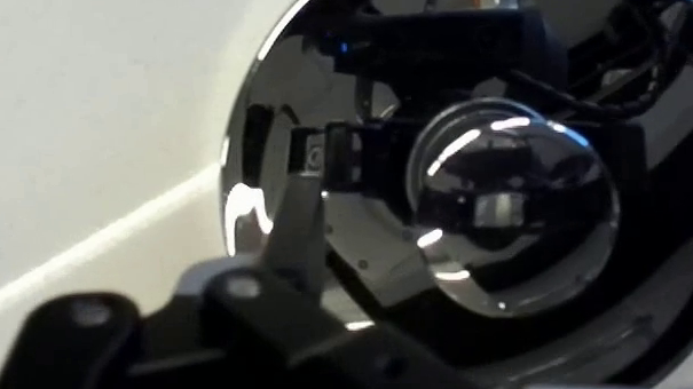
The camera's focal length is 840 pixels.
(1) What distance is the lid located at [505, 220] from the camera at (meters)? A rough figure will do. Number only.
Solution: 0.20
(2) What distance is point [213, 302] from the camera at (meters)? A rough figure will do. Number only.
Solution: 0.12
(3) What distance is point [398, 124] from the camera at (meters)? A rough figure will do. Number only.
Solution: 0.20
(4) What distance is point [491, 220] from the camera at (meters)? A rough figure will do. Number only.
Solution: 0.20
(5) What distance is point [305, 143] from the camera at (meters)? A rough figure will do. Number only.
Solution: 0.20
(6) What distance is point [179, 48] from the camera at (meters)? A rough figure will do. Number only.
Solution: 0.20
